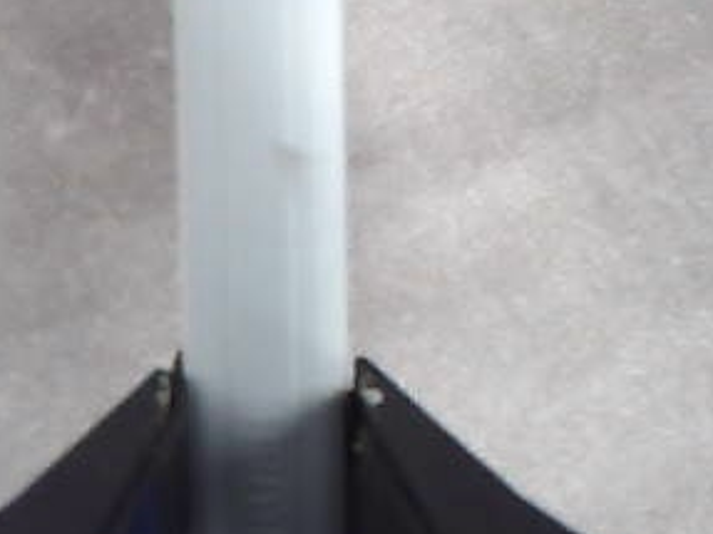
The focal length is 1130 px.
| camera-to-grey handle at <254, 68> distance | 4.3 inches |
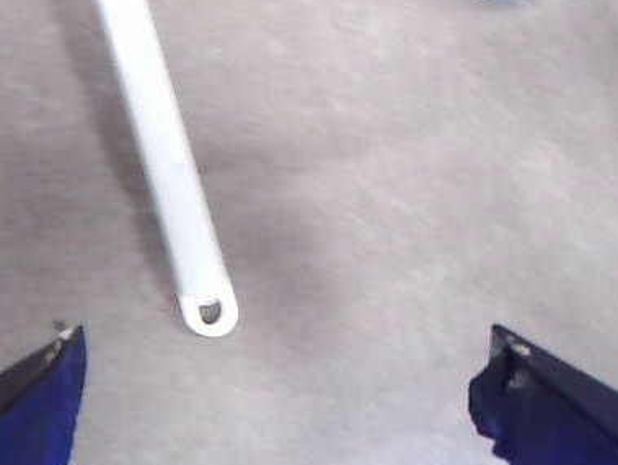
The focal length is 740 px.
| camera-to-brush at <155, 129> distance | 11.7 inches |
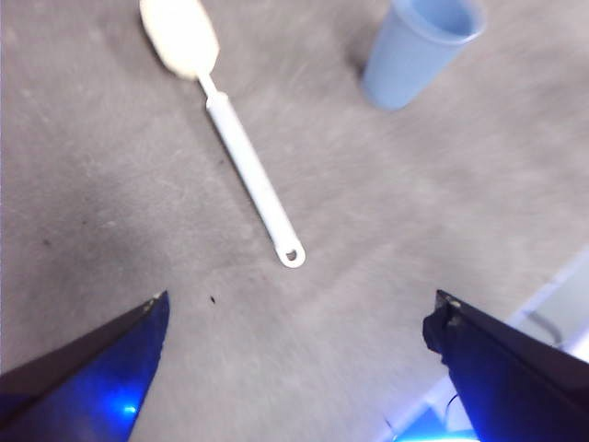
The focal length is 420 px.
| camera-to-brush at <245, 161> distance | 14.0 inches |
